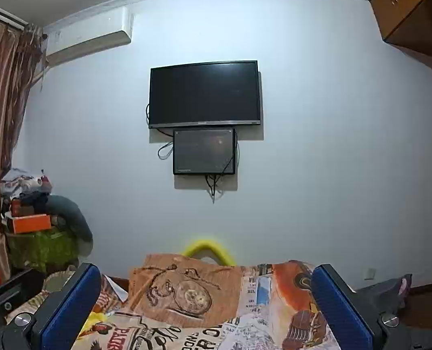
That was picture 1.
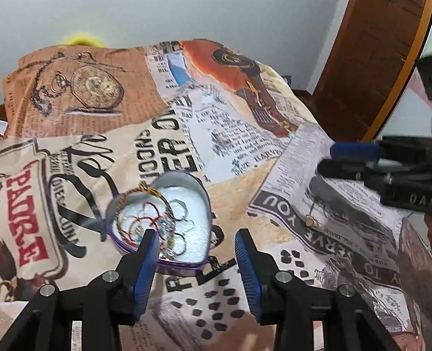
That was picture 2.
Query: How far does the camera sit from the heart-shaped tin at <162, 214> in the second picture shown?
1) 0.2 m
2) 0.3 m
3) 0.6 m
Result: 1
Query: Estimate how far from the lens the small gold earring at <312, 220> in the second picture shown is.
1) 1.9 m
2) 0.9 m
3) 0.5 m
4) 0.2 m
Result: 4
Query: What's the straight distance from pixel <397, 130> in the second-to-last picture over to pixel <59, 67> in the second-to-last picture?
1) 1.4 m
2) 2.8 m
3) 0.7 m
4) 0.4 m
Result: 2
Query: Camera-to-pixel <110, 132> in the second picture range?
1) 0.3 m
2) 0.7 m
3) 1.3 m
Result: 1
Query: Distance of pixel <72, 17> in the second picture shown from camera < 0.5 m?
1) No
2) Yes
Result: 1
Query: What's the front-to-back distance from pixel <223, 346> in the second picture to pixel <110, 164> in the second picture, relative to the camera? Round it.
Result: 0.1 m
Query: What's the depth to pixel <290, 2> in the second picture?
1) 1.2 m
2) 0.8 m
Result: 1
